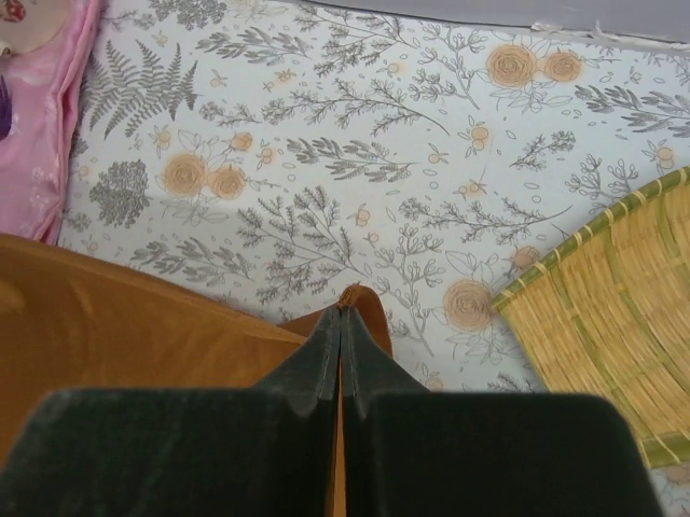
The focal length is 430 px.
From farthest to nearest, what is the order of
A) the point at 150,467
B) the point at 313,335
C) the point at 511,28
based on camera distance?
the point at 511,28 > the point at 313,335 > the point at 150,467

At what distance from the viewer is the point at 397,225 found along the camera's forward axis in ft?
1.101

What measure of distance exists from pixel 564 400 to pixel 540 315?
278mm

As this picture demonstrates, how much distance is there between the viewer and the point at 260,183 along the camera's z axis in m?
0.356

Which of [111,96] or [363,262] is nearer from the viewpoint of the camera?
[363,262]

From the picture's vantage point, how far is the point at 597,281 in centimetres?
29.3

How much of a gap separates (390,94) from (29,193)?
0.327 m

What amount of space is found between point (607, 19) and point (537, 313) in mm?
251

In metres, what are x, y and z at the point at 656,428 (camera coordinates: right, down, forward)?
(0.196, 0.104, 0.265)

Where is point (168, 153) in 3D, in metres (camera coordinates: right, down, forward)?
(-0.156, -0.097, 0.372)

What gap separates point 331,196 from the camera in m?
0.347

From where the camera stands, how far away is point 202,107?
14.83 inches

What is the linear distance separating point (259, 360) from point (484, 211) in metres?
0.211

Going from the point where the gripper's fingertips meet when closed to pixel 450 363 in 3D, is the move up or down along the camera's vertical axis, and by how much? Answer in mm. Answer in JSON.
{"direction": "down", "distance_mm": 55}

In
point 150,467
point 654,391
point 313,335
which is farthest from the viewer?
point 654,391

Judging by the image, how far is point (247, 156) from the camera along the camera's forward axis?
0.362m

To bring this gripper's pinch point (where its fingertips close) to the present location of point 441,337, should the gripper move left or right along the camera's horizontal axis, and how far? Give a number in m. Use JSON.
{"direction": "right", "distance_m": 0.073}

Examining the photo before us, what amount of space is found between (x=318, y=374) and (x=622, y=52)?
15.39 inches

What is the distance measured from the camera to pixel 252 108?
370 mm

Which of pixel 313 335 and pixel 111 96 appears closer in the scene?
pixel 313 335

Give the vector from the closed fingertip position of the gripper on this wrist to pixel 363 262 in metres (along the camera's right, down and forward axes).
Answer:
(0.016, -0.020, 0.185)

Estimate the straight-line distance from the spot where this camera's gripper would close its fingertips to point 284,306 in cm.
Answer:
19.3

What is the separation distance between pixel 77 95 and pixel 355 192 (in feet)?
0.898

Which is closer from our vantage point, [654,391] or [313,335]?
[313,335]

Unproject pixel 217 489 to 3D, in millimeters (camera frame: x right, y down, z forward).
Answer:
(-9, 16, 30)

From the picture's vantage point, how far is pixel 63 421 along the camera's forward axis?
0.108ft

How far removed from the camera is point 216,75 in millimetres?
381
